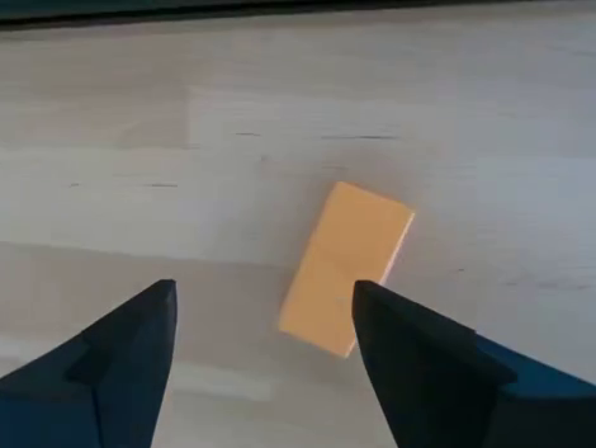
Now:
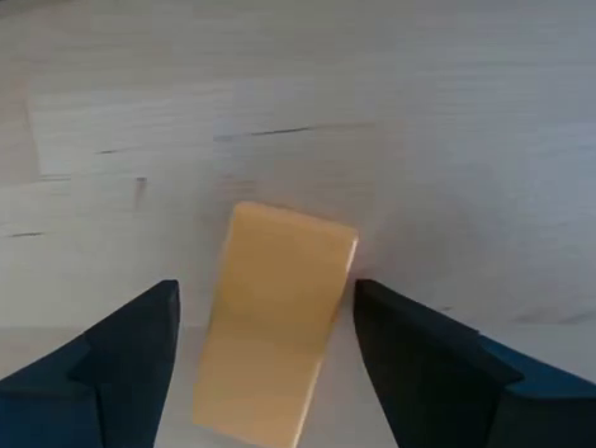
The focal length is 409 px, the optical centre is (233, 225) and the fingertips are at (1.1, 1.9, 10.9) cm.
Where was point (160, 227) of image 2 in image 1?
[272, 192]
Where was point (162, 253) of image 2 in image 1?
[271, 209]
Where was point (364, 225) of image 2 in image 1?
[420, 206]
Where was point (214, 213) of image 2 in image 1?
[314, 187]
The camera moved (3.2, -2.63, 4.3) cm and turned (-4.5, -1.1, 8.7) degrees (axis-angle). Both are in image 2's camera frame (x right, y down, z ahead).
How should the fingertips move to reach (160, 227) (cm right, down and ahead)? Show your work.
Same point in image 1: (272, 192)
Lens distortion: small
Without the rotation = (272, 192) rotated by (4.5, 1.1, -8.7) degrees = (272, 153)
Parallax in x = 272 - 160 = 112 px
Pixels from centre = 272 - 233 = 39 px
Depth = (focal length · move right - pixels from centre · move ahead) / parallax = (409 · 3.2 - 39 · 4.3) / 112 = (1308.8 - 167.7) / 112 = 1141.1 / 112 = 10.2 cm
Right of the camera = (x - centre x) · depth / focal length = (160 - 233) · 10.2 / 409 = -1.8 cm
Down from the camera = (y - centre y) · depth / focal length = (227 - 225) · 10.2 / 409 = 0.0 cm
From the fingertips = (right, down, depth) - fingertips = (-1.8, 0.0, 10.2) - (1.1, 1.9, 10.9) = (-2.9, -1.9, -0.7) cm
Between the fingers? no
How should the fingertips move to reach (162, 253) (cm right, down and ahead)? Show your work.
Same point in image 1: (271, 209)
Lens distortion: small
Without the rotation = (271, 209) rotated by (4.5, 1.1, -8.7) degrees = (274, 170)
Parallax in x = 274 - 162 = 112 px
Pixels from centre = 274 - 233 = 41 px
Depth = (focal length · move right - pixels from centre · move ahead) / parallax = (409 · 3.2 - 41 · 4.3) / 112 = (1308.8 - 176.3) / 112 = 1132.5 / 112 = 10.1 cm
Right of the camera = (x - centre x) · depth / focal length = (162 - 233) · 10.1 / 409 = -1.8 cm
Down from the camera = (y - centre y) · depth / focal length = (253 - 225) · 10.1 / 409 = 0.7 cm
From the fingertips = (right, down, depth) - fingertips = (-1.8, 0.7, 10.1) - (1.1, 1.9, 10.9) = (-2.9, -1.2, -0.8) cm
Between the fingers? maybe
